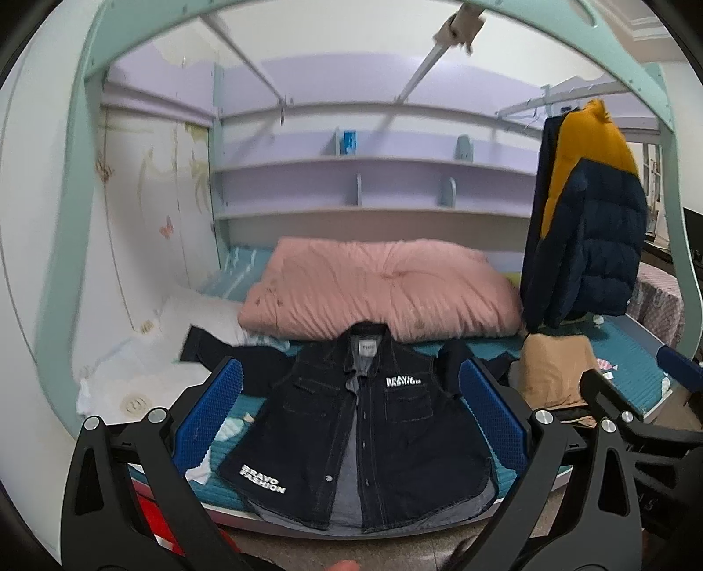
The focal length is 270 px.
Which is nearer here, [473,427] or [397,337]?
[473,427]

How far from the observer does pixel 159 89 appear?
559mm

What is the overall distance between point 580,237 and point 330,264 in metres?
0.867

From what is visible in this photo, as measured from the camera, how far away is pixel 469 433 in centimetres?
56.5

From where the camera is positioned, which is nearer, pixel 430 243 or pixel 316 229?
pixel 430 243

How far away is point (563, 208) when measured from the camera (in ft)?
1.913

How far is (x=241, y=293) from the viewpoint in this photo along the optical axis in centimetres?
107.0

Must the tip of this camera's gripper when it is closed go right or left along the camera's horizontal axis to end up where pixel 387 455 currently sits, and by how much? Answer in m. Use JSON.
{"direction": "right", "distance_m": 0.085}

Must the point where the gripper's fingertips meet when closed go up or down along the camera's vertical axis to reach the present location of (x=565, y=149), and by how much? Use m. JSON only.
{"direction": "up", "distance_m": 0.450}

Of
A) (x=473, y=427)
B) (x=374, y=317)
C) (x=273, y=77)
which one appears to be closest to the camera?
(x=473, y=427)

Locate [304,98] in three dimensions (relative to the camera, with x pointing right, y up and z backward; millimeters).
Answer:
(-223, 891, -1062)

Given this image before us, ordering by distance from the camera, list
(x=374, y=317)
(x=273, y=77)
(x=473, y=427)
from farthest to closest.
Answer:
1. (x=273, y=77)
2. (x=374, y=317)
3. (x=473, y=427)

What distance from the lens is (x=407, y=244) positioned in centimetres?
114.8

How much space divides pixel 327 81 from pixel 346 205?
647 millimetres

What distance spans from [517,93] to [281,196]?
149.1cm

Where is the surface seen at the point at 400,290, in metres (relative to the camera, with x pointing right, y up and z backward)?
(0.169, -0.022, -0.906)

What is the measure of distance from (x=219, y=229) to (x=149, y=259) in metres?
0.561

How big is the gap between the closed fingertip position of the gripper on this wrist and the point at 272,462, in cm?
51.8

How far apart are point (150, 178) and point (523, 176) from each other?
69.24 inches

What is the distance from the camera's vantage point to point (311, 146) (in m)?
1.182

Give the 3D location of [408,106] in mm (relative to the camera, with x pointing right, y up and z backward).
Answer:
(291, 896, -1129)

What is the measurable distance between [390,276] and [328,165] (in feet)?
2.058

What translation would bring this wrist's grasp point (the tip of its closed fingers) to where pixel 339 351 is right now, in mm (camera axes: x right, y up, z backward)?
(-37, -178, -704)

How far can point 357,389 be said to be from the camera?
71.5 cm

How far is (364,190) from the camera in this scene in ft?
4.100

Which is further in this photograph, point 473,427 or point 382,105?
point 382,105

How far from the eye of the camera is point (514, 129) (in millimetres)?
1173
